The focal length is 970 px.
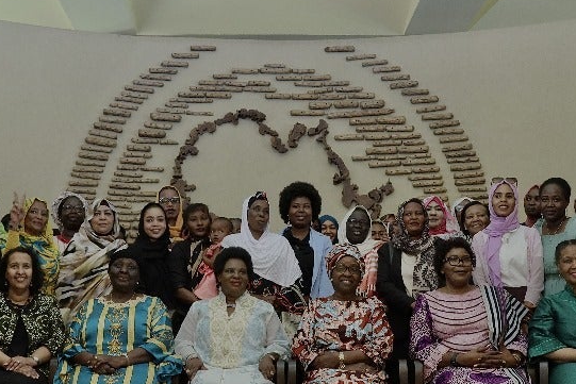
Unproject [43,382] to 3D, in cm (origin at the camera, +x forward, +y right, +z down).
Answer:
(444, -114, 88)

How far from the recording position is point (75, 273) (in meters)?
5.37

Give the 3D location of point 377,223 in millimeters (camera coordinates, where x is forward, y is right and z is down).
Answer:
(7785, 710, 255)

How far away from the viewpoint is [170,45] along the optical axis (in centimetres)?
874

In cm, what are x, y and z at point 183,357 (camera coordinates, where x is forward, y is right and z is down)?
(457, -49, 79)

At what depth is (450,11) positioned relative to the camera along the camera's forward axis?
9842mm

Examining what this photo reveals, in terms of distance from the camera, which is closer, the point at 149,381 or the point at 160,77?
the point at 149,381

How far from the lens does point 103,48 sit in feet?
28.4

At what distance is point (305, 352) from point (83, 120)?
456 cm

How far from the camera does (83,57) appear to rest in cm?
858

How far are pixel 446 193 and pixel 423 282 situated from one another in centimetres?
354

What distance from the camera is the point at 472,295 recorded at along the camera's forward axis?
460 cm

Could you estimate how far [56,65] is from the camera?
8.50m

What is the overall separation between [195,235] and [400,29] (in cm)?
524

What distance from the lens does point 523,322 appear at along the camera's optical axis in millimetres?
4608

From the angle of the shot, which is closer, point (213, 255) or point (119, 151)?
point (213, 255)

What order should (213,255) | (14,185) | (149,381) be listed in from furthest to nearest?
(14,185) → (213,255) → (149,381)

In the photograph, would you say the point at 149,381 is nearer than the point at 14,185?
Yes

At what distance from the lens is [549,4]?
999cm

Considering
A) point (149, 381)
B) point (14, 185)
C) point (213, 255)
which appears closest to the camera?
point (149, 381)

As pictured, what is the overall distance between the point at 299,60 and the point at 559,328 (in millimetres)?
4756

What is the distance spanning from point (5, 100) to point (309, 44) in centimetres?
273

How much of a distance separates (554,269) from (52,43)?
5.17 m
